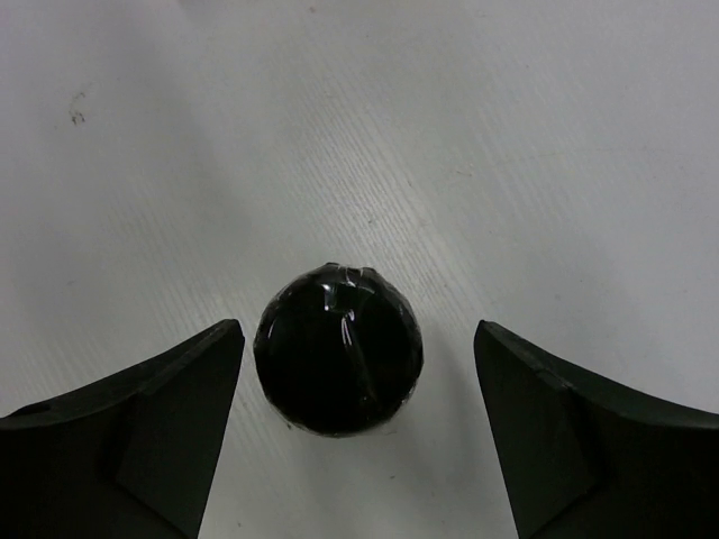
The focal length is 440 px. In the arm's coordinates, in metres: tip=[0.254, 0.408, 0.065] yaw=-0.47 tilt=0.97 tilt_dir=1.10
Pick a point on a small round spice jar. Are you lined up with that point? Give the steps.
Small round spice jar: pixel (337, 348)
Going straight down, the gripper lands at: (355, 329)
Offset right in the image ≈ -0.004 m
Offset up in the image ≈ -0.003 m
Image right, in the arm's axes = (cos(yaw), sin(yaw)) = (cos(-0.47), sin(-0.47)) = (0.892, -0.453)
Image up, in the arm's axes = (-sin(yaw), cos(yaw)) = (0.453, 0.892)
Move = offset right × image right + offset up × image up = -0.004 × (0.892, -0.453) + (-0.003) × (0.453, 0.892) = (-0.005, -0.001) m
Target = tip + move = (0.254, 0.408) + (-0.005, -0.001) = (0.249, 0.407) m
Length of the move = √((-0.005)² + (-0.001)²) = 0.005 m
Lined up (within 0.02 m)? 0.005 < 0.02, so yes
